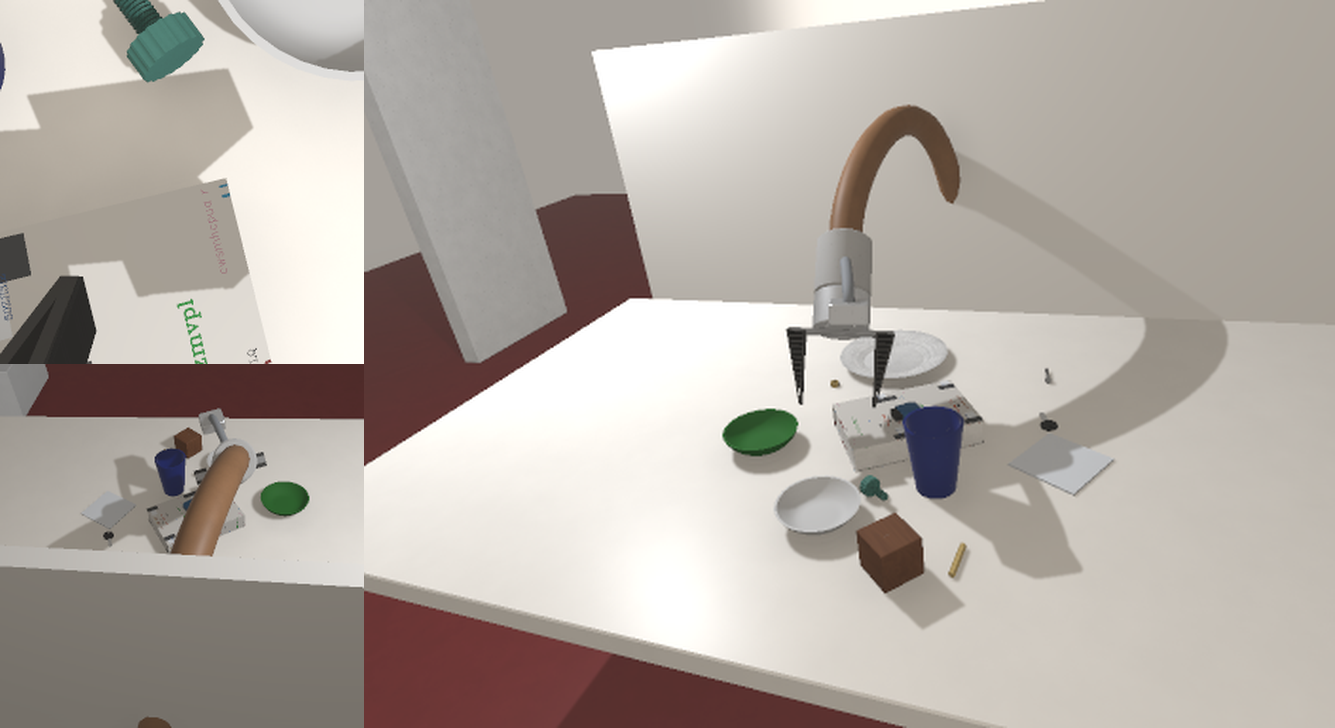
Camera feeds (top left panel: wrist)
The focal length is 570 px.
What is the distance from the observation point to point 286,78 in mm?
196

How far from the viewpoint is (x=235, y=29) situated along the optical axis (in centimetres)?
19.8

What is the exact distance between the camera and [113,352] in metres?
0.154

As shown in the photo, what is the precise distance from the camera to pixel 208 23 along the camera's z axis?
0.650 ft

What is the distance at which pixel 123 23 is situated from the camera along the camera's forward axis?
7.82 inches

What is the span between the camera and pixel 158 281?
0.156 meters

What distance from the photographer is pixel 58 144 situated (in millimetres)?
194

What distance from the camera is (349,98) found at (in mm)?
195
